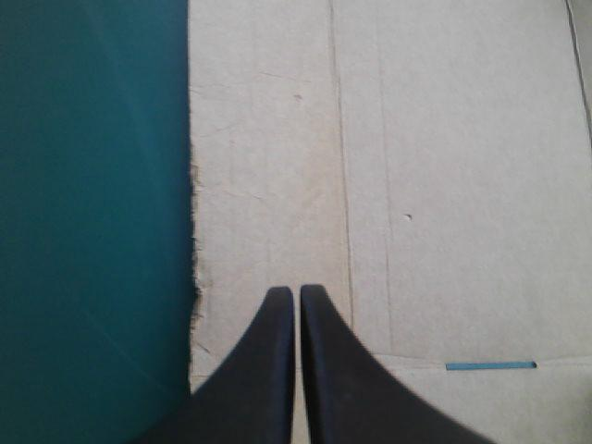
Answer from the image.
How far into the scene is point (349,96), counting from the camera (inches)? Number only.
12.3
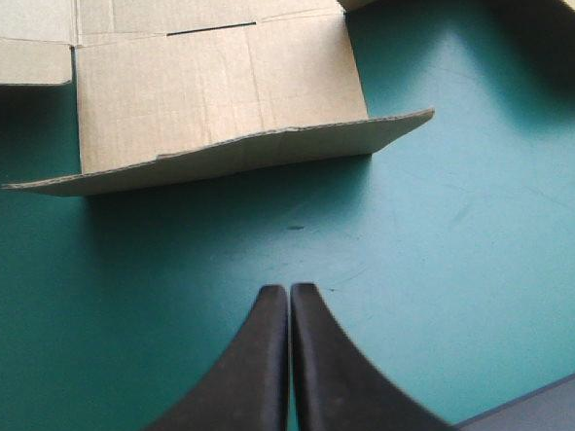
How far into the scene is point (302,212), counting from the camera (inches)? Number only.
11.2
